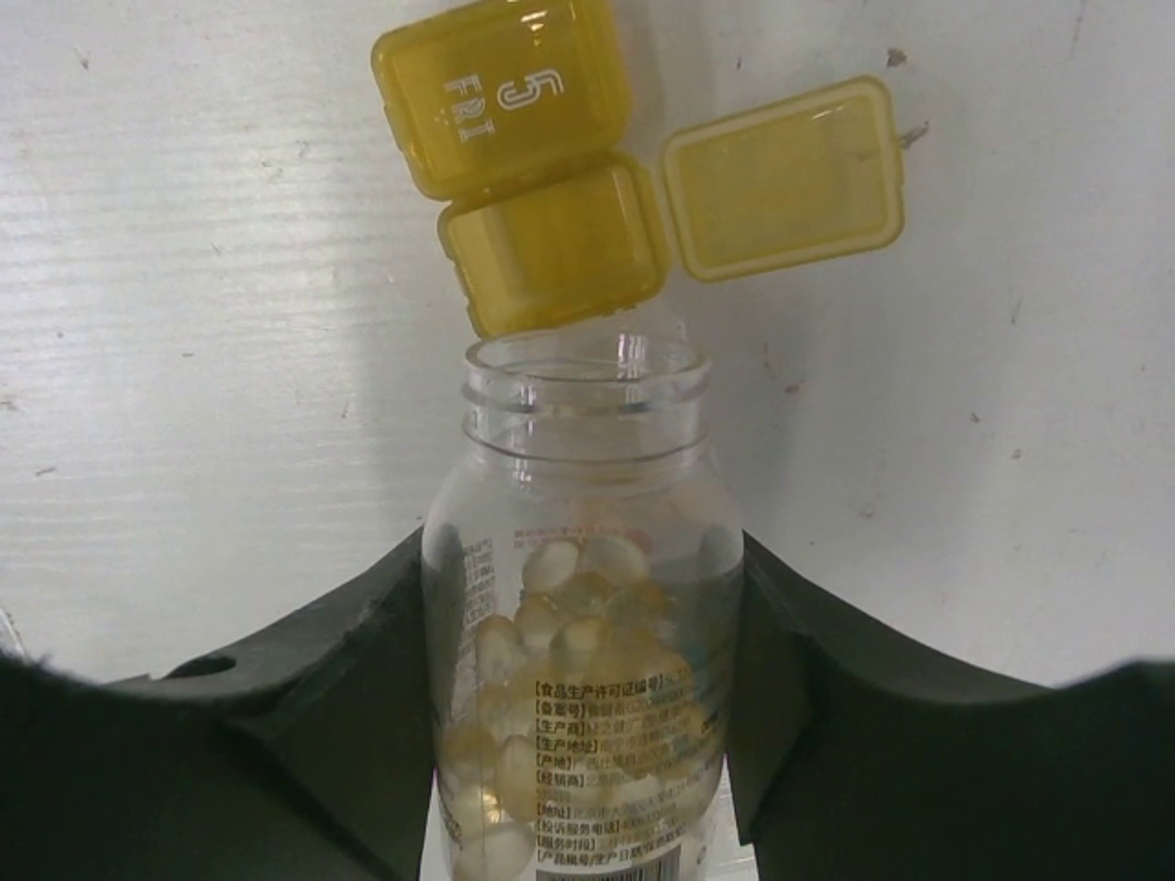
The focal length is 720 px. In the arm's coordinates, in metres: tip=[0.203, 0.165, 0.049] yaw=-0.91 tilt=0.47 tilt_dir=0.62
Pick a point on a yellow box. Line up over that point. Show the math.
Yellow box: at (503, 90)
Where the gripper would land: (583, 530)
Error right in the picture ~ -0.013 m
Error up in the picture ~ 0.083 m
Picture right, in the arm's axes = (cos(yaw), sin(yaw)) = (cos(-0.91), sin(-0.91)) = (0.614, -0.790)
Picture up, in the arm's axes = (-sin(yaw), cos(yaw)) = (0.790, 0.614)
Move = error right * picture right + error up * picture up = -0.013 * (0.614, -0.790) + 0.083 * (0.790, 0.614) = (0.058, 0.061) m
New position = tip + move = (0.203, 0.165) + (0.058, 0.061) = (0.261, 0.226) m
Length of the move = sqrt(0.058**2 + 0.061**2) = 0.084 m
Lined up before the move (within 0.02 m)? 0.084 >= 0.02, so no
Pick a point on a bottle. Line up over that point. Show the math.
Bottle: at (584, 536)
Where the gripper would land: (583, 530)
Error right in the picture ~ 0.000 m
Error up in the picture ~ 0.026 m
Picture right, in the arm's axes = (cos(yaw), sin(yaw)) = (cos(-0.91), sin(-0.91)) = (0.614, -0.790)
Picture up, in the arm's axes = (-sin(yaw), cos(yaw)) = (0.790, 0.614)
Move = error right * picture right + error up * picture up = 0.000 * (0.614, -0.790) + 0.026 * (0.790, 0.614) = (0.021, 0.016) m
New position = tip + move = (0.203, 0.165) + (0.021, 0.016) = (0.224, 0.181) m
Length of the move = sqrt(0.021**2 + 0.016**2) = 0.026 m
Lined up before the move (within 0.02 m)? 0.026 >= 0.02, so no
